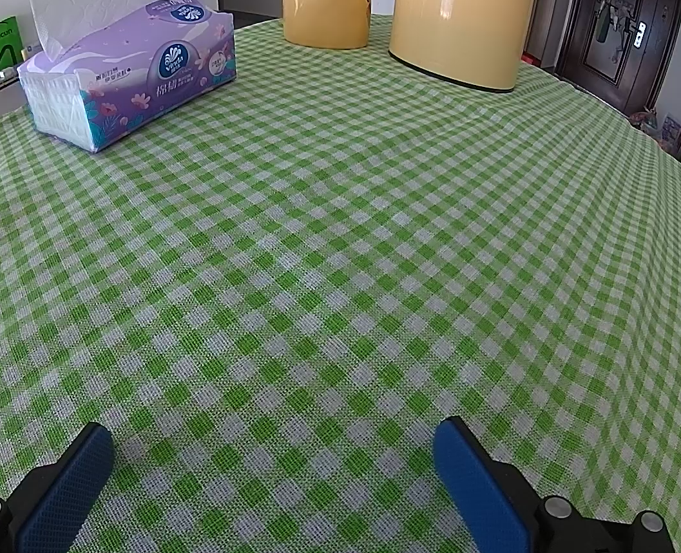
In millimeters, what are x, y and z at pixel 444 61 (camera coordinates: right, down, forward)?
(101, -195, 315)

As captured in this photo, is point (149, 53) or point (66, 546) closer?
point (66, 546)

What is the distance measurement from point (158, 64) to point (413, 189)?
165 millimetres

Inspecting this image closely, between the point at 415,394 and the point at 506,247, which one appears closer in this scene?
the point at 415,394

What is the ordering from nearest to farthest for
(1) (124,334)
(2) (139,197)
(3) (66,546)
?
(3) (66,546), (1) (124,334), (2) (139,197)

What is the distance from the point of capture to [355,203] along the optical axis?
0.617 ft

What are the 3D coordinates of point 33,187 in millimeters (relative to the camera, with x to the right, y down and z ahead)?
(-176, -58, 178)

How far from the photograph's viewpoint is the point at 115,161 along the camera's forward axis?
19.6 centimetres

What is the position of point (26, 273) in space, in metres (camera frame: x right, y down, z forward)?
(-0.139, -0.005, 0.137)

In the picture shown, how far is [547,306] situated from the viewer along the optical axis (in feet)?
0.532

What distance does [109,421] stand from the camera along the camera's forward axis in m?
0.104

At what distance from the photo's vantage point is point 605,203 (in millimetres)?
236

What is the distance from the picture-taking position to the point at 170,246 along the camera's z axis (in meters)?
0.156

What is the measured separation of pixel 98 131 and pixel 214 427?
185 millimetres

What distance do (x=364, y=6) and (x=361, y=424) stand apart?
0.382 meters

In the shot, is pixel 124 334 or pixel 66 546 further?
pixel 124 334

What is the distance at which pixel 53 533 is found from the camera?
5.3 cm

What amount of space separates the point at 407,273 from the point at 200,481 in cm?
11.0

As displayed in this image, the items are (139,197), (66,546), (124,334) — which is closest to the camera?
(66,546)

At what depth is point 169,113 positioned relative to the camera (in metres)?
0.234

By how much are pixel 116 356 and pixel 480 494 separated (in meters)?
0.121

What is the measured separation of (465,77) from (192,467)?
0.362 metres

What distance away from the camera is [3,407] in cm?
9.7
